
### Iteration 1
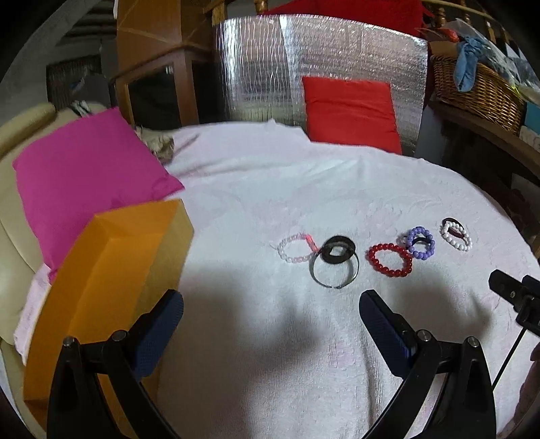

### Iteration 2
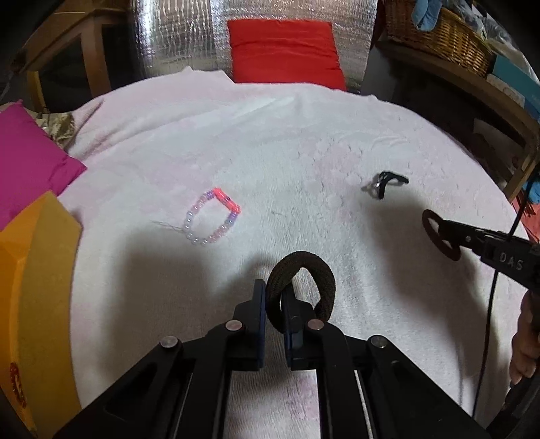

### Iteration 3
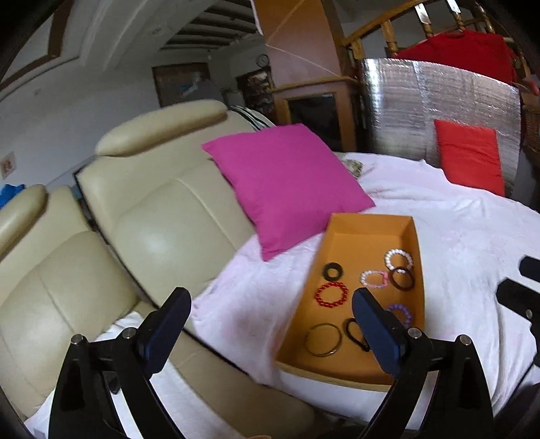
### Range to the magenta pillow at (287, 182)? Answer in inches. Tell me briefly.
Somewhere near 19.9 in.

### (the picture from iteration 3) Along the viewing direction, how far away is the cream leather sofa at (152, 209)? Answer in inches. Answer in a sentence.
The cream leather sofa at (152, 209) sits about 17.9 in away.

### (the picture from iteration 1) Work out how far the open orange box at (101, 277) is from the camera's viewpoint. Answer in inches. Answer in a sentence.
It's roughly 9.8 in from the lens.

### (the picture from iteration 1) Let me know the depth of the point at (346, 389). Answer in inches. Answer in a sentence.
I'd say 5.5 in.

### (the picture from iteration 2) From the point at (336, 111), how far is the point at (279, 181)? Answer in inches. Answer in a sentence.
It's about 10.6 in.

